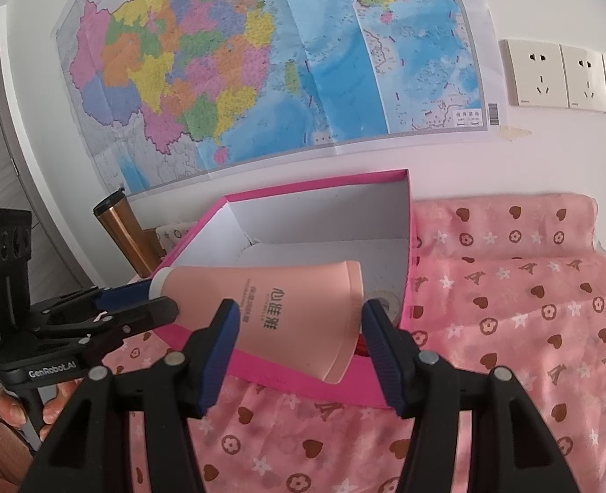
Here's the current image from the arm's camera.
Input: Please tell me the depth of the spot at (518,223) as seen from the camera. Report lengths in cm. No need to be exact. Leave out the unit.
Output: 28
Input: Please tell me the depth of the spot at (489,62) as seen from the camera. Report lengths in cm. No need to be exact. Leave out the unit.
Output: 20
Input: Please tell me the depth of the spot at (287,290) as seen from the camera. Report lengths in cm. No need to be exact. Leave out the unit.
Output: 13
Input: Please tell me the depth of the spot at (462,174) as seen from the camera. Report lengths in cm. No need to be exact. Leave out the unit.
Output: 31
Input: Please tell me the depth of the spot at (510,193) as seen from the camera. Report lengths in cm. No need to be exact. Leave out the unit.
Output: 29
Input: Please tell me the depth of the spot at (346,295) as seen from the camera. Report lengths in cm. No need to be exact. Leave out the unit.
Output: 12
